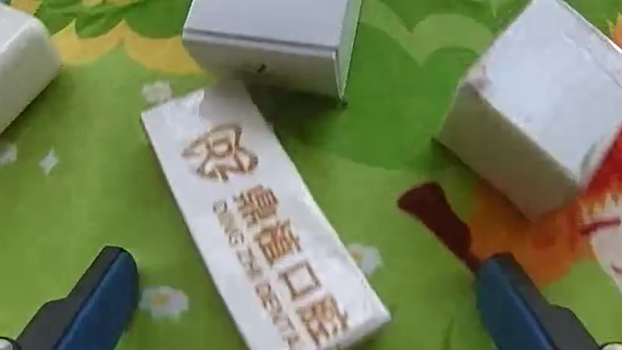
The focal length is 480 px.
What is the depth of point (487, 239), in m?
0.12
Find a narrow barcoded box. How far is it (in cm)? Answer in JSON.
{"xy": [298, 300], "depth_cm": 9.9}
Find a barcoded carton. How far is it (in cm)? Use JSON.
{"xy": [276, 3], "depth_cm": 12.1}
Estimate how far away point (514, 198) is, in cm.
12.4
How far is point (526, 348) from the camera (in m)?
0.08
